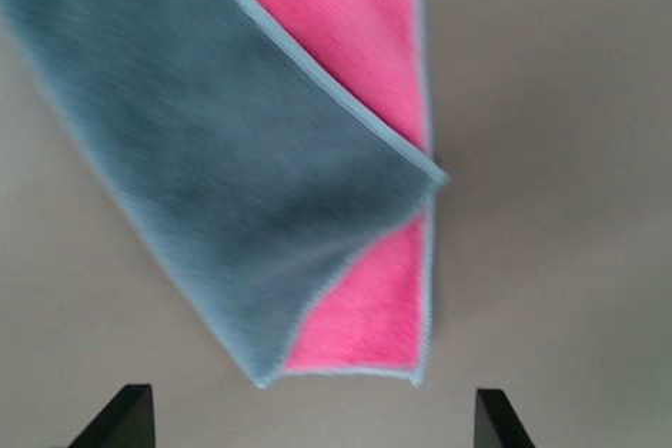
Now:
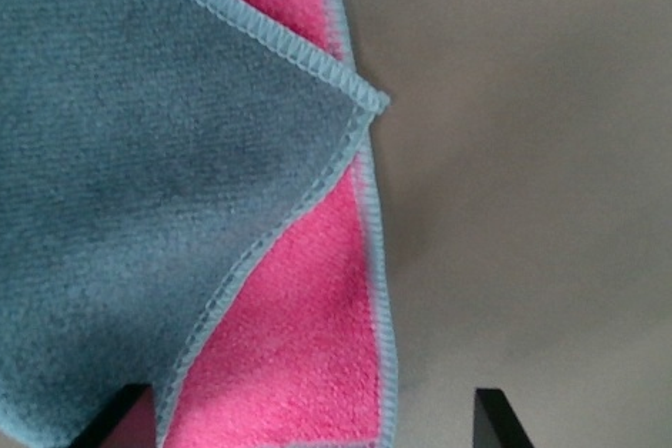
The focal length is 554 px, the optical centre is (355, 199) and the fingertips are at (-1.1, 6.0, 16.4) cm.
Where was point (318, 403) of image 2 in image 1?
[378, 341]
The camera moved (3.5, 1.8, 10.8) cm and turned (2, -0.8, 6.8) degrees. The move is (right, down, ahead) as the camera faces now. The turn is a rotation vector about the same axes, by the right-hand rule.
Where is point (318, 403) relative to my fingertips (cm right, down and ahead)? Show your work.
In image 1: (378, 341)
Lens distortion: small
Corrected for the turn = (378, 341) rotated by (-2, 0.8, -6.8) degrees = (404, 358)
Parallax in x = 404 - 318 = 86 px
Pixels from centre = 404 - 355 = 49 px
Depth = (focal length * move right - pixels from centre * move ahead) / parallax = (554 * 3.5 - 49 * 10.8) / 86 = (1939 - 529.2) / 86 = 1409.8 / 86 = 16.4 cm
Right of the camera = (x - centre x) * depth / focal length = (318 - 355) * 16.4 / 554 = -1.1 cm
Down from the camera = (y - centre y) * depth / focal length = (403 - 199) * 16.4 / 554 = 6.0 cm
Offset = (right, down, depth) - fingertips = (-1.1, 6.0, 16.4) - (-1.1, 6.0, 16.4) = (0.0, 0.0, 0.0) cm
Would the fingertips close on that exact spot? yes
